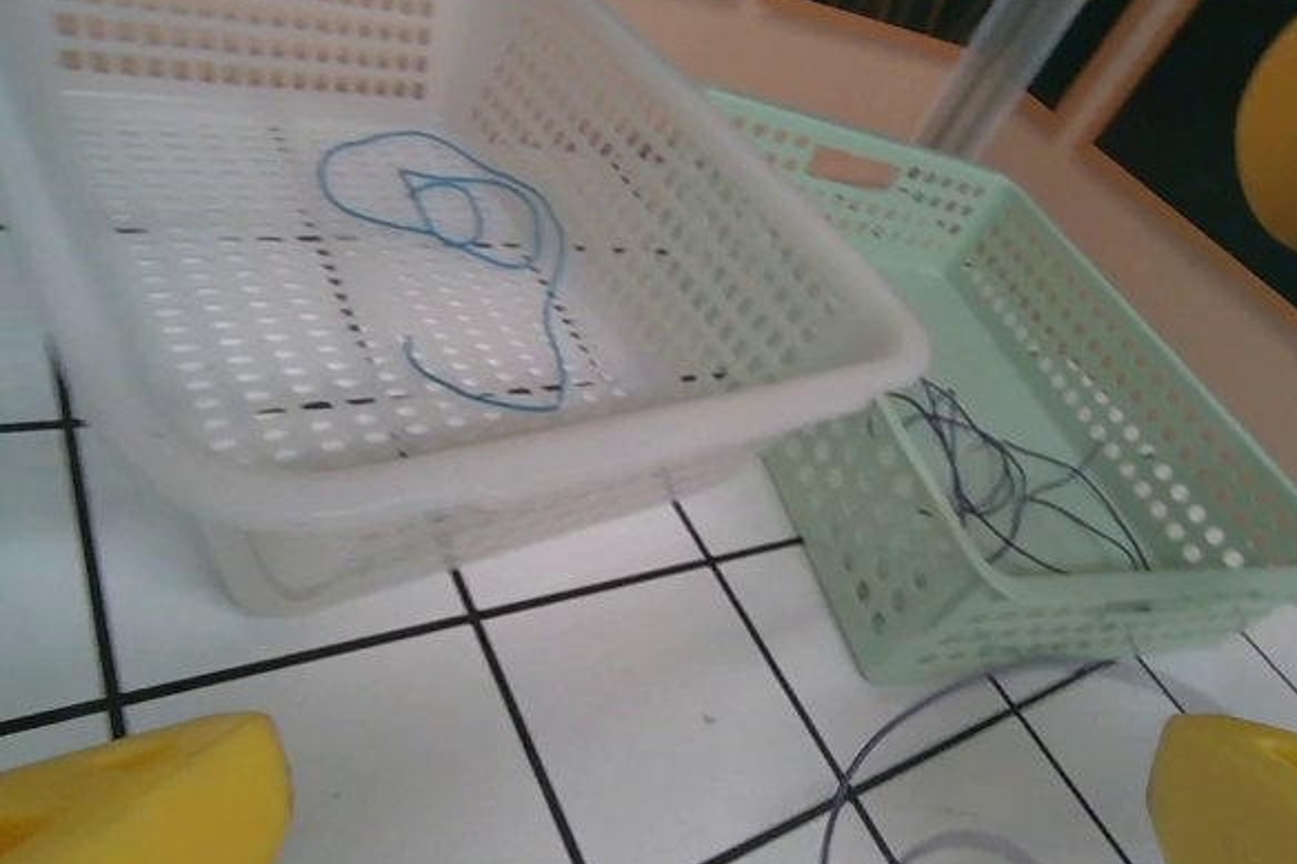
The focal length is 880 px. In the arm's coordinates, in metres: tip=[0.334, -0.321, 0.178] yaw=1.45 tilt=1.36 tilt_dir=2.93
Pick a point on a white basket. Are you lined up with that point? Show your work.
White basket: pixel (200, 43)
Going straight down, the gripper lands: below the picture
Error right in the picture ≈ -0.203 m
Error up in the picture ≈ 0.368 m
Picture right, in the arm's axes = (cos(yaw), sin(yaw)) = (cos(1.45), sin(1.45)) = (0.121, 0.993)
Picture up, in the arm's axes = (-sin(yaw), cos(yaw)) = (-0.993, 0.121)
Move = error right × picture right + error up × picture up = -0.203 × (0.121, 0.993) + 0.368 × (-0.993, 0.121) = (-0.390, -0.157) m
Target = tip + move = (0.334, -0.321) + (-0.390, -0.157) = (-0.056, -0.478) m
Length of the move = √((-0.390)² + (-0.157)²) = 0.420 m
Lined up (within 0.02 m)? 0.420 ≥ 0.02, so no
